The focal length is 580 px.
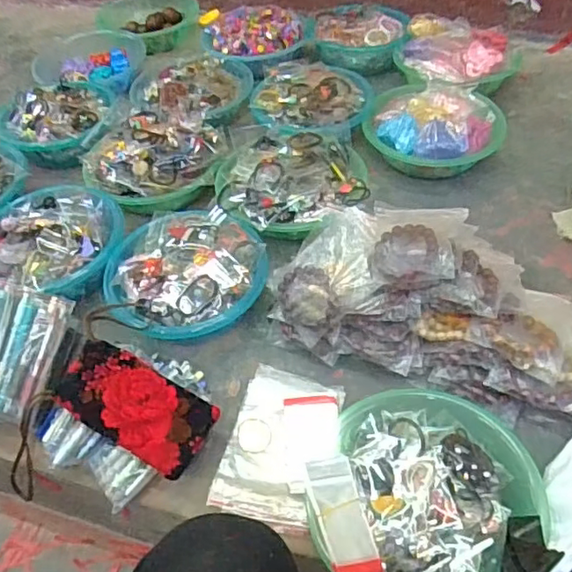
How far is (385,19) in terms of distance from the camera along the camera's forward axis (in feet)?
4.165

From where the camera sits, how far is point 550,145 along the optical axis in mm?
1069

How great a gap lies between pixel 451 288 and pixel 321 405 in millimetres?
218

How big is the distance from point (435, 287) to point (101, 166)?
0.566m

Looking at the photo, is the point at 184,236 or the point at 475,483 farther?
the point at 184,236

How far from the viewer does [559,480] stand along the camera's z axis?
60.6cm

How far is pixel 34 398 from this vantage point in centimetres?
71.5

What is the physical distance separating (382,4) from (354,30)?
6.07 inches

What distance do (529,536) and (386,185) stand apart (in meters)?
0.624

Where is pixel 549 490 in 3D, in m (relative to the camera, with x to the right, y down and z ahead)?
(0.273, 0.212, 0.600)

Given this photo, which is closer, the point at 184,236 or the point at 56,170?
the point at 184,236

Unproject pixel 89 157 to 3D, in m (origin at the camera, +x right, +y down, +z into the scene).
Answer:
(-0.329, -0.216, 0.971)

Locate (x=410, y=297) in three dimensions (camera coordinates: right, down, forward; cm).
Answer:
(15.8, 1.4, 73.4)

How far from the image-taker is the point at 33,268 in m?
0.809

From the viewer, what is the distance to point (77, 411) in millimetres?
666

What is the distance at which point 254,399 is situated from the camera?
0.746 metres

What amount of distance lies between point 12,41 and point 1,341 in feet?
3.544

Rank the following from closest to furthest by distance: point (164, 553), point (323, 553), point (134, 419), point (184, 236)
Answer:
1. point (164, 553)
2. point (323, 553)
3. point (134, 419)
4. point (184, 236)

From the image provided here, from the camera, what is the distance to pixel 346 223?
0.786m

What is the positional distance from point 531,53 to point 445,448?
3.334ft

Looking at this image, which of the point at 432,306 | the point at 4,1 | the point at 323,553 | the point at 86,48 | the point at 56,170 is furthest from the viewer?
the point at 4,1

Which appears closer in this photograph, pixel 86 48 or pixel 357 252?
pixel 357 252

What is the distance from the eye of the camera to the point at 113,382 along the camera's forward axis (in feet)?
2.217
